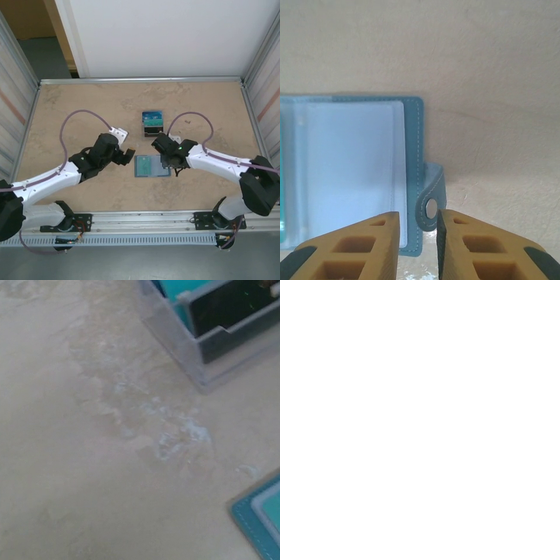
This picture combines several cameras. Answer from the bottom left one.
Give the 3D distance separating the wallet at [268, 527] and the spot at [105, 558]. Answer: 10.5 centimetres
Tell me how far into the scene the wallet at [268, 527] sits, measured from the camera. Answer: 21.1 centimetres
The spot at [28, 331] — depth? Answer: 31.1 centimetres
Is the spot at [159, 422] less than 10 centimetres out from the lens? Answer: no
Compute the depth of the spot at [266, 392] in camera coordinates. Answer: 25.5 centimetres
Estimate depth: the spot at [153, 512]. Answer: 22.8 centimetres
